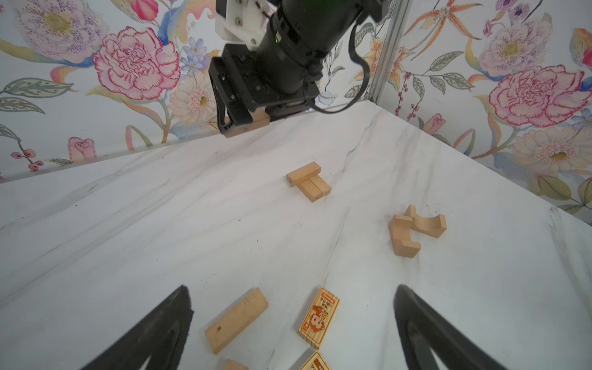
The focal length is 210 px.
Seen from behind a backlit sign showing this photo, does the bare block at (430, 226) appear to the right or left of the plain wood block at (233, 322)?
left

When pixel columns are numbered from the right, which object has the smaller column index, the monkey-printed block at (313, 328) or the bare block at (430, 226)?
the bare block

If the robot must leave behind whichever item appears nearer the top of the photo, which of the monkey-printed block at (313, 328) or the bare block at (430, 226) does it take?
the monkey-printed block

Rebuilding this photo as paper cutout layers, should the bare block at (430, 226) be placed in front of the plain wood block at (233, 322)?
no

